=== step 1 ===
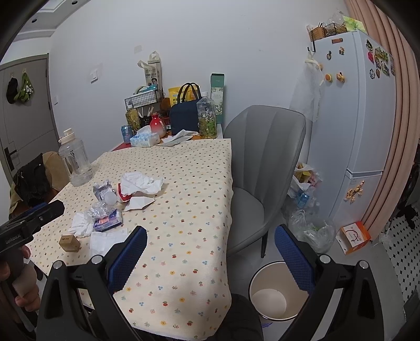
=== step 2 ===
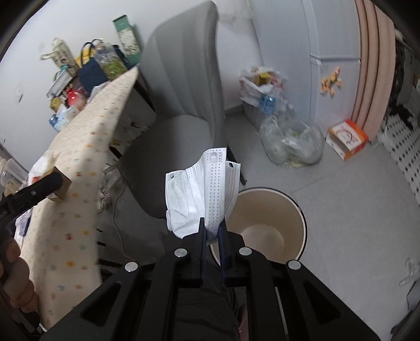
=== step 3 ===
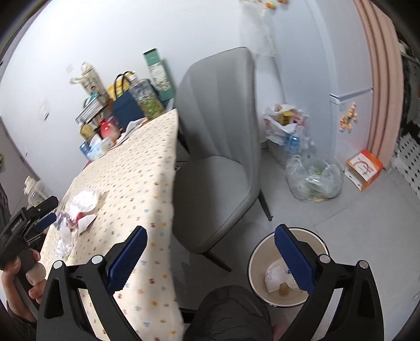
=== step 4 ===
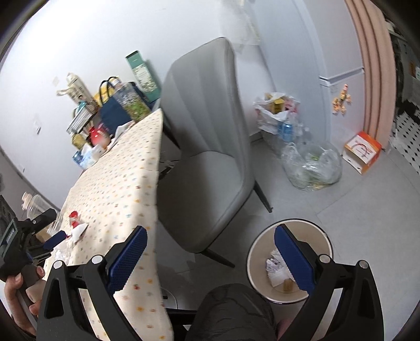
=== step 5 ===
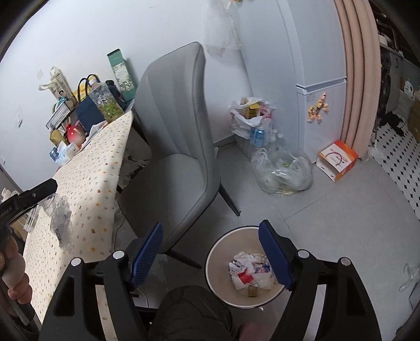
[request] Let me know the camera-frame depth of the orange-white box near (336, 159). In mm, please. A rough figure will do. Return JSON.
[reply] {"estimate_mm": 796}
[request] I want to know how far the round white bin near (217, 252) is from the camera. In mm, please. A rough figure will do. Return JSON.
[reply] {"estimate_mm": 463}
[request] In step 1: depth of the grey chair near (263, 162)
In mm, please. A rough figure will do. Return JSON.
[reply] {"estimate_mm": 764}
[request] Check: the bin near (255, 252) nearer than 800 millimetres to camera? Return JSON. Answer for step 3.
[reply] {"estimate": true}
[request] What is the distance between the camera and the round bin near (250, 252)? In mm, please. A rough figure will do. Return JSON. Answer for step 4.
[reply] {"estimate_mm": 413}
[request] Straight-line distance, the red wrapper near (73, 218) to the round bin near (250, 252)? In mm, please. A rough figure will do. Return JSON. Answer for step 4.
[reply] {"estimate_mm": 490}
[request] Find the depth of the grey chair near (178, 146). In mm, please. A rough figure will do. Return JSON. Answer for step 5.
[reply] {"estimate_mm": 742}
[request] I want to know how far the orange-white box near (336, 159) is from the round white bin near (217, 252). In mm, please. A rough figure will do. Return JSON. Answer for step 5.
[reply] {"estimate_mm": 928}
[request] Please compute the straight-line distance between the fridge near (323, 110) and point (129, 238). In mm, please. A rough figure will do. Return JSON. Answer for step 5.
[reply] {"estimate_mm": 1601}
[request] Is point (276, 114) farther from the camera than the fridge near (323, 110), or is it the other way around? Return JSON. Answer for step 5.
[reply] {"estimate": "point (276, 114)"}
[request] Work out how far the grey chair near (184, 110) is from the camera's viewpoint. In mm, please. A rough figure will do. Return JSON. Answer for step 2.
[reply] {"estimate_mm": 681}
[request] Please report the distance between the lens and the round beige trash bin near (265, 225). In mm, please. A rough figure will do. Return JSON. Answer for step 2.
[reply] {"estimate_mm": 567}
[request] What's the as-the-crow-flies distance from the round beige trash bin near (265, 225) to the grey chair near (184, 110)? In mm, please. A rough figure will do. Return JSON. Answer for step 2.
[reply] {"estimate_mm": 597}
